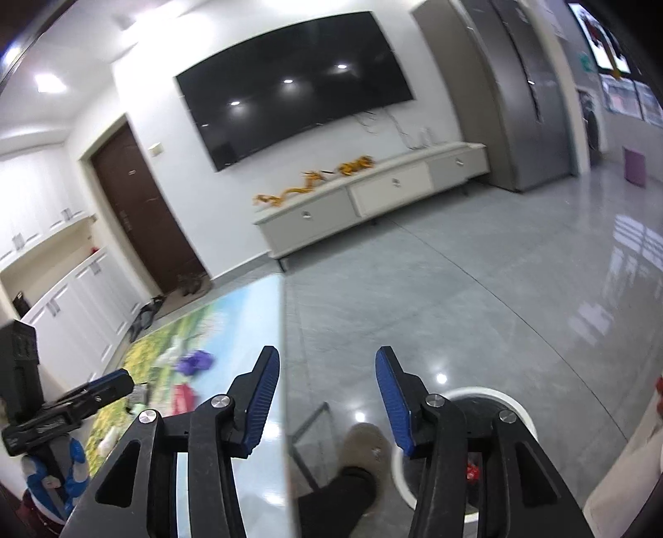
- 3D dist the surface at (459, 228) to the surface at (252, 252): 1.5 m
- the surface at (386, 226) to the surface at (333, 75) straight line: 1.2 m
- lens-to-surface at (208, 141) distance: 1.4 m
- depth at the surface at (459, 228): 1.4 m
- dist the surface at (208, 141) to the surface at (374, 202): 1.2 m
- the surface at (386, 226) distance from viewpoint: 1.7 m
- the surface at (244, 86) distance from lens: 1.3 m
